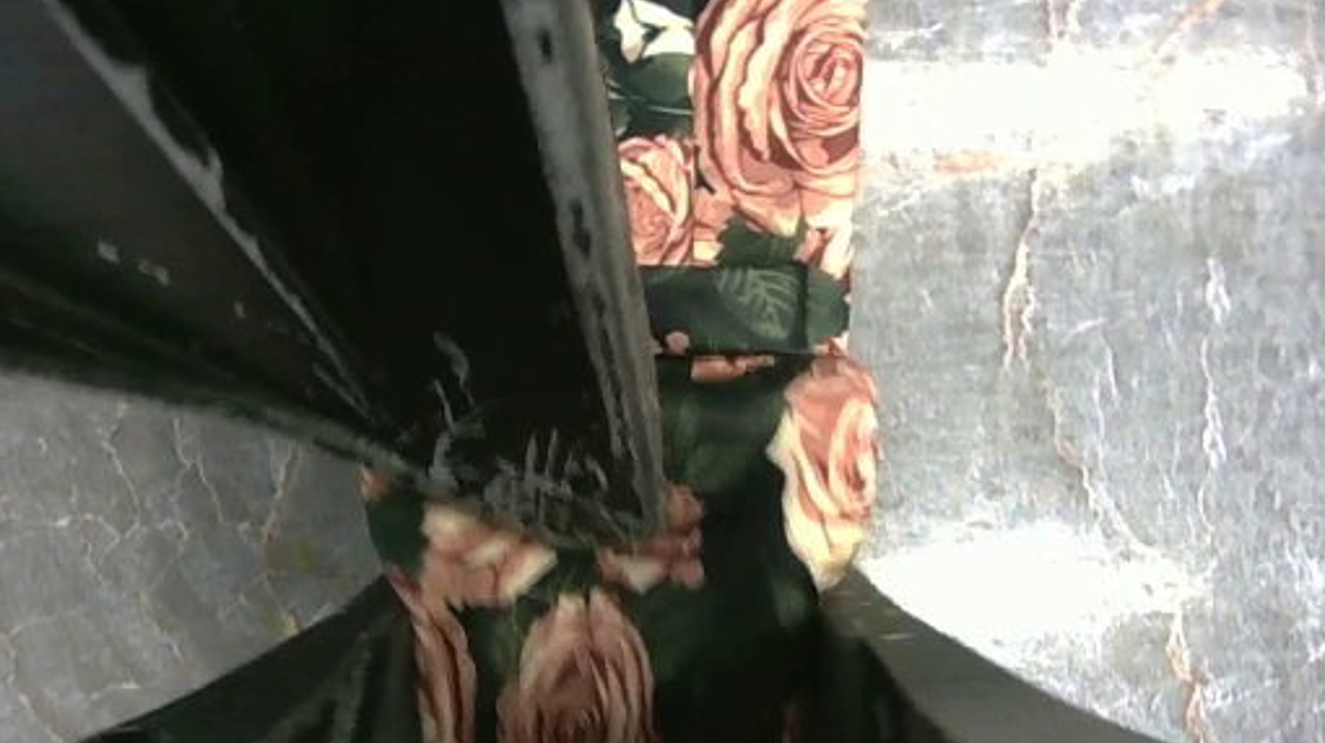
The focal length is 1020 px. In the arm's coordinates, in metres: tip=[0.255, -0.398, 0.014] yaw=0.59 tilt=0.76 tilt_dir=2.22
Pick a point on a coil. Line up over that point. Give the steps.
Coil: pixel (572, 718)
Where the gripper would land: (624, 549)
Offset right in the image ≈ -0.003 m
Offset up in the image ≈ -0.009 m
Image right, in the arm's axes = (cos(yaw), sin(yaw)) = (cos(0.59), sin(0.59)) = (0.831, 0.556)
Image up, in the arm's axes = (-sin(yaw), cos(yaw)) = (-0.556, 0.831)
Move = offset right × image right + offset up × image up = -0.003 × (0.831, 0.556) + (-0.009) × (-0.556, 0.831) = (0.003, -0.009) m
Target = tip + move = (0.255, -0.398) + (0.003, -0.009) = (0.258, -0.407) m
Distance to move = √(0.003² + (-0.009)²) = 0.009 m
Already lined up (within 0.02 m)? 0.009 < 0.02, so yes
